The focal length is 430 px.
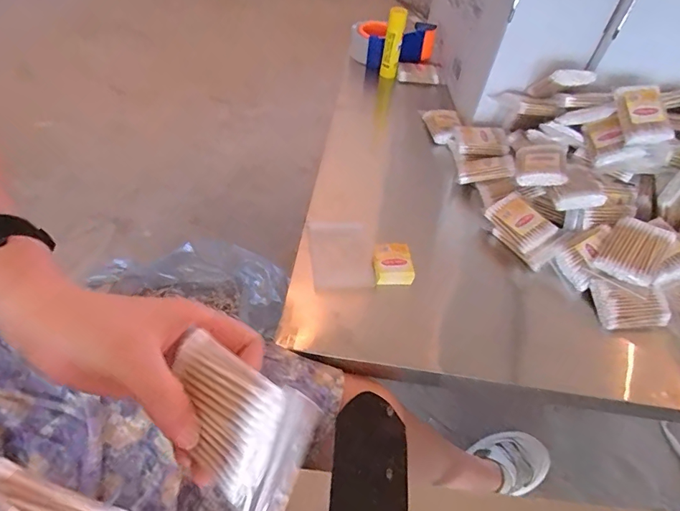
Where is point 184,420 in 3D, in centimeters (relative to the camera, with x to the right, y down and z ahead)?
(-7.7, 8.2, 21.2)

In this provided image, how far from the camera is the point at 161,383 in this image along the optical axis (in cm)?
21.3

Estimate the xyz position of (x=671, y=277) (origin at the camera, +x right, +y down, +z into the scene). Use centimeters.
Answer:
(36.4, 2.4, 47.0)

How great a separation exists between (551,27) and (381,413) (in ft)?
1.841

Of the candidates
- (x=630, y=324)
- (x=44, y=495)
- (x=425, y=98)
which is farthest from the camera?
(x=425, y=98)

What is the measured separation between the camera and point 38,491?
168 millimetres

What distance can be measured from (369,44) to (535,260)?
50.1 cm

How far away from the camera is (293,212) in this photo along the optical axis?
5.116 feet

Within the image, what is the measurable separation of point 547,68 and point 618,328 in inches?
15.46

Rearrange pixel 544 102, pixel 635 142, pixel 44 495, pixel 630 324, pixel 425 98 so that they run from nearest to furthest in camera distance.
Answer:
pixel 44 495 → pixel 630 324 → pixel 635 142 → pixel 544 102 → pixel 425 98

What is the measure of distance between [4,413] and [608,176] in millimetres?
661

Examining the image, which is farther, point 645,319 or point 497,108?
point 497,108

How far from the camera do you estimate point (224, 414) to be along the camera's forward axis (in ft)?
0.691

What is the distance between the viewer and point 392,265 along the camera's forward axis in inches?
18.59

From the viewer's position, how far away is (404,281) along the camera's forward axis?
47.1cm

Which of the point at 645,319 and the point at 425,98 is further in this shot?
the point at 425,98

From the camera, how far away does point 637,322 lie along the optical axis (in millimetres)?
467

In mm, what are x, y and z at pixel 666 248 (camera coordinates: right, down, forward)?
(365, -8, 479)

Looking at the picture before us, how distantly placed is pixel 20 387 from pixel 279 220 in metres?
1.279

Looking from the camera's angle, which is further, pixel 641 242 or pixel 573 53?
pixel 573 53

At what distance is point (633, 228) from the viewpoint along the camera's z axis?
494 millimetres

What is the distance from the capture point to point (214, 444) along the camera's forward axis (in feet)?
0.696

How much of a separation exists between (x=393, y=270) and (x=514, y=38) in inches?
16.93
